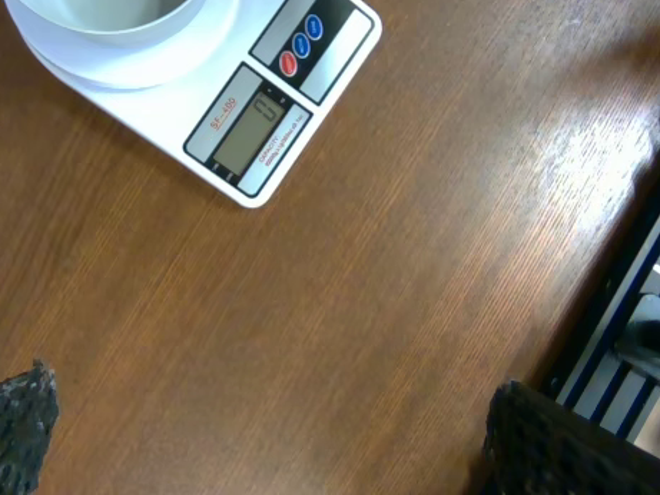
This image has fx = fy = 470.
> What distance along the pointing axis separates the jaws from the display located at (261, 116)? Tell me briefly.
The gripper's remaining advance to be level with the display located at (261, 116) is 22.7 centimeters.
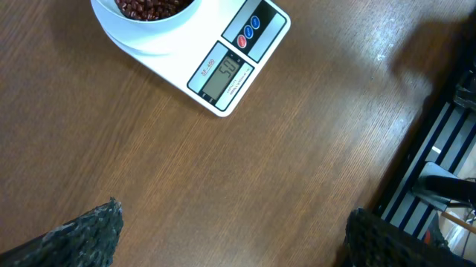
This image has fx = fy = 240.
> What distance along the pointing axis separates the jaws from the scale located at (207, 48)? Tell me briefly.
The gripper's remaining advance to be level with the scale located at (207, 48) is 23.1 centimeters.
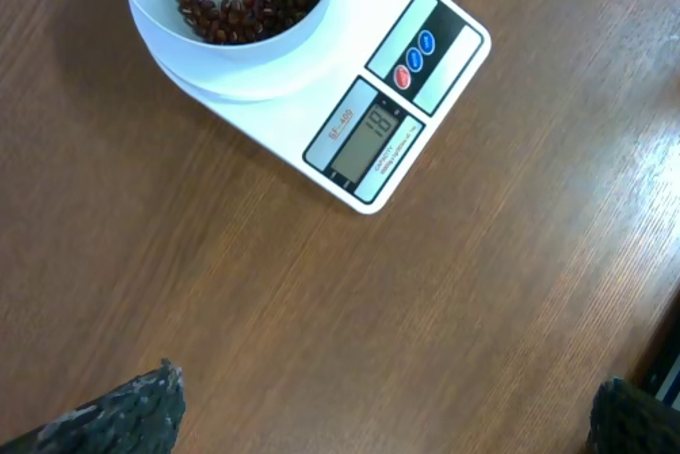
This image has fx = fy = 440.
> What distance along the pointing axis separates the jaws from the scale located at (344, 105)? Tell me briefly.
The gripper's remaining advance to be level with the scale located at (344, 105) is 22.9 centimeters.
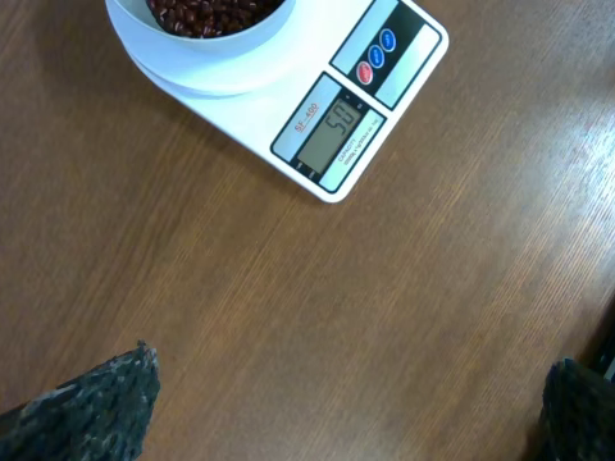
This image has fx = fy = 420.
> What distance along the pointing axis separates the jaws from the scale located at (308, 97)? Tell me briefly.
The gripper's remaining advance to be level with the scale located at (308, 97) is 22.9 centimeters.
